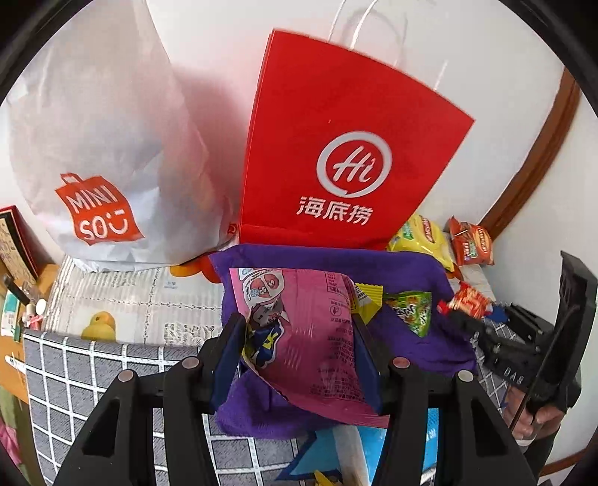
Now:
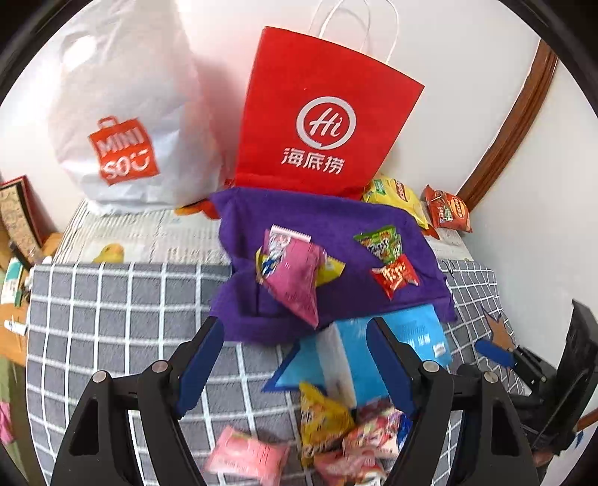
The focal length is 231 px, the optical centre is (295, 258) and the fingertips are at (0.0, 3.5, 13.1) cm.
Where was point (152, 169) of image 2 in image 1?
[133, 232]
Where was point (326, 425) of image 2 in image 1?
out of view
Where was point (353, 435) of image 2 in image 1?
out of view
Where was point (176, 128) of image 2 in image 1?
[154, 184]
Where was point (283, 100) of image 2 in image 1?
[300, 136]
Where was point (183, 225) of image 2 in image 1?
[180, 292]
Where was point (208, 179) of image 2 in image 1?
[206, 236]
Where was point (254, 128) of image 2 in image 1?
[262, 173]
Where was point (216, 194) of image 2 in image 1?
[217, 256]
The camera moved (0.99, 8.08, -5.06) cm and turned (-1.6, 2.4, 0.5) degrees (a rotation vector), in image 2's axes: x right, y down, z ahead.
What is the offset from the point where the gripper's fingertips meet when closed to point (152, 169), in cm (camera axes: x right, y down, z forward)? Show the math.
In image 1: (133, 232)
Lens distortion: too large to triangulate
Depth by eye ≈ 22.9 cm
Right of the camera ≈ -17.6 cm
Down from the camera ≈ -11.1 cm
Offset = (right, down, depth) - fingertips = (-17.6, -11.1, 22.9) - (0.0, 3.5, 13.1) = (-17.6, -14.6, 9.8) cm
Between the fingers? no
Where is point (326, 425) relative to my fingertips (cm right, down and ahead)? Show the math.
In image 1: out of view, so can't triangulate
Depth by eye ≈ 15.9 cm
Right of the camera ≈ 2.6 cm
Down from the camera ≈ 14.2 cm
Offset = (right, down, depth) - fingertips = (2.6, 14.2, 15.9) - (0.0, 3.5, 13.1) = (2.6, 10.7, 2.8) cm
Between the fingers? no
